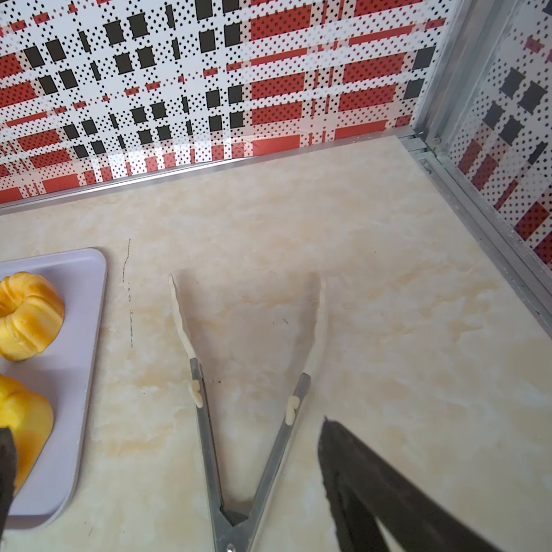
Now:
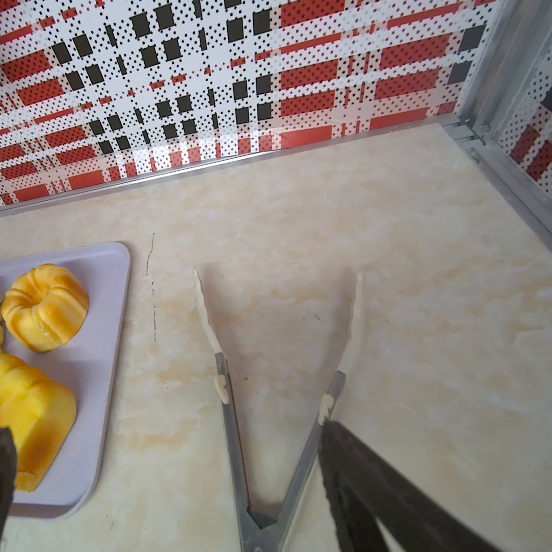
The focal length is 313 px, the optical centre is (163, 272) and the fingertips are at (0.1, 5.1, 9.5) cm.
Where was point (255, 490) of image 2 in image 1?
[228, 489]
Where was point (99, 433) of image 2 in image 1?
[77, 441]
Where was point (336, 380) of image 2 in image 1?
[302, 381]
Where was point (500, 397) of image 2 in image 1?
[445, 392]
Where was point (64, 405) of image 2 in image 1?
[41, 415]
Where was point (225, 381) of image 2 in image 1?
[199, 386]
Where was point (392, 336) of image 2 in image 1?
[352, 338]
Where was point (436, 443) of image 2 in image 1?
[390, 436]
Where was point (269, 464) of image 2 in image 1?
[241, 464]
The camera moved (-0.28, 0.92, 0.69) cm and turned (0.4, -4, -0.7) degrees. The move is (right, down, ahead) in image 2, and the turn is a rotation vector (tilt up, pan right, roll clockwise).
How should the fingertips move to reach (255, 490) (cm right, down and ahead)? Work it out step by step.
In image 1: (228, 489)
Lens distortion: small
Corrected for the turn = (228, 489) rotated by (-0.4, 4, 0.7) degrees = (249, 497)
Shift in y = 497 - 490 = 7 px, too small to triangulate
Depth ~ 22.5 cm
Right of the camera ~ 6.6 cm
Down from the camera ~ 14.6 cm
Offset = (right, down, depth) - fingertips = (6.6, 14.6, 22.5) - (0.1, 5.1, 9.5) = (6.5, 9.5, 13.0) cm
Between the fingers? no
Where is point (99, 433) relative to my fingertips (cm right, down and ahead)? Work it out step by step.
In image 1: (77, 441)
Lens distortion: small
Corrected for the turn = (77, 441) rotated by (-0.4, 4, 0.7) degrees = (98, 440)
Shift in y = 440 - 433 = 7 px, too small to triangulate
Depth ~ 27.0 cm
Right of the camera ~ -5.5 cm
Down from the camera ~ 12.9 cm
Offset = (right, down, depth) - fingertips = (-5.5, 12.9, 27.0) - (0.1, 5.1, 9.5) = (-5.6, 7.8, 17.5) cm
Between the fingers? no
